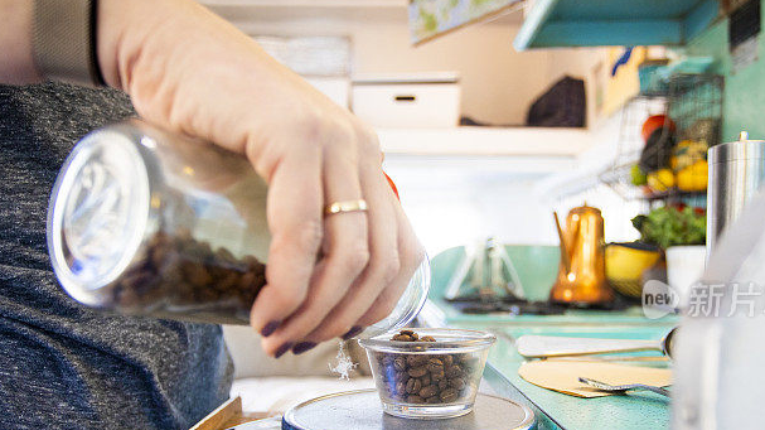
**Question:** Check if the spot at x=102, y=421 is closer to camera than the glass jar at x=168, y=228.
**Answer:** no

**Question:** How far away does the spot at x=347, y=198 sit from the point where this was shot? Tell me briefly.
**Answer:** I'd say 12.9 in.

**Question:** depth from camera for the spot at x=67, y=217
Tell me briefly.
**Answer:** Looks like 13.1 in.

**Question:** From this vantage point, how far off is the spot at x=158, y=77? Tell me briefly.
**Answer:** Roughly 13.7 in from the viewpoint.

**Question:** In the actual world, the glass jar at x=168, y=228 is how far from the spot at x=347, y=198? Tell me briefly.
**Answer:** Around 3.1 in, point to point.

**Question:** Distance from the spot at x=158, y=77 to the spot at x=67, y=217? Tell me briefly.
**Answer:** Around 3.1 in.

